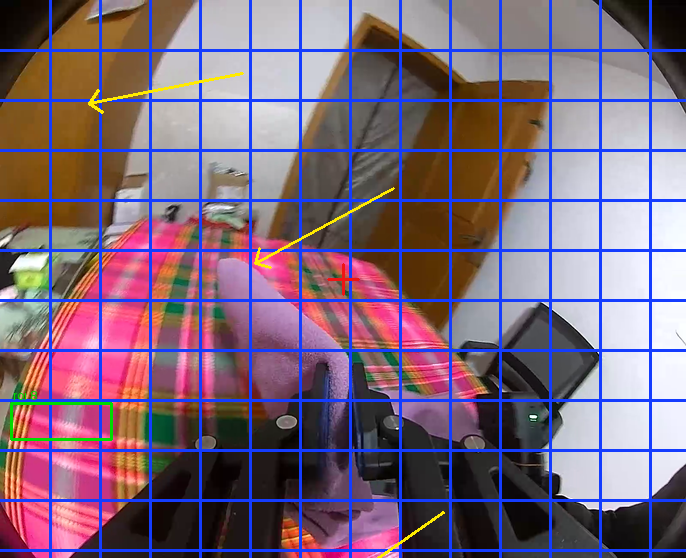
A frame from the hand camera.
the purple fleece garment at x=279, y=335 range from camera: 6 inches.
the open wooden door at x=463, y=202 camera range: 48 inches.
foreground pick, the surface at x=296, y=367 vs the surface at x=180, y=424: The surface at x=296, y=367.
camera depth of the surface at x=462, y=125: 49 inches.
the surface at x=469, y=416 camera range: 14 inches.
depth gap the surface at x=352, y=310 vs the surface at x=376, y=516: 14 inches.
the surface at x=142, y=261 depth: 15 inches.
